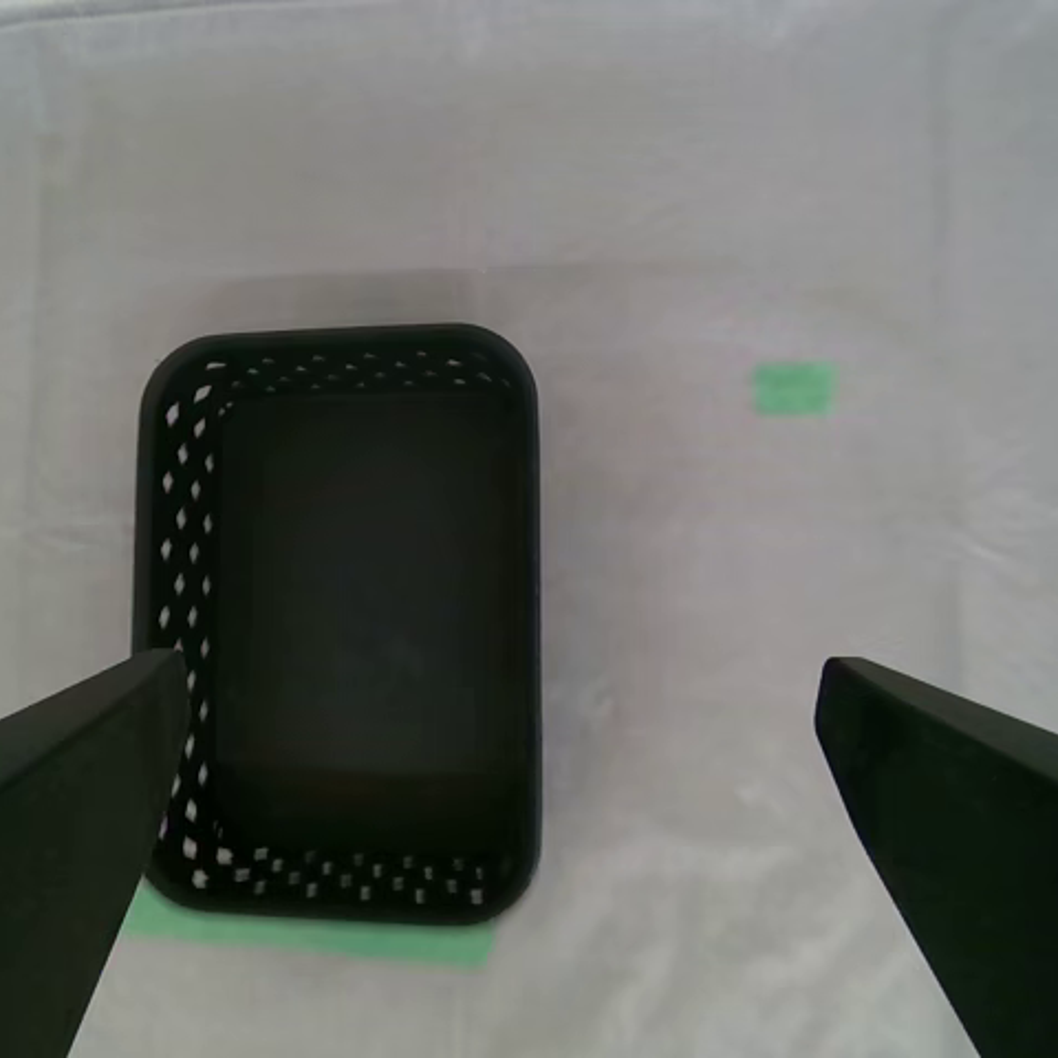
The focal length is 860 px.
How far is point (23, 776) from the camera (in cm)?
7.1
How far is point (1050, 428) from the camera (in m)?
0.301
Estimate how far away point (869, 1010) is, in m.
0.295
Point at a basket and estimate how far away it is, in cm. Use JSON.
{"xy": [336, 571], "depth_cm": 33.6}
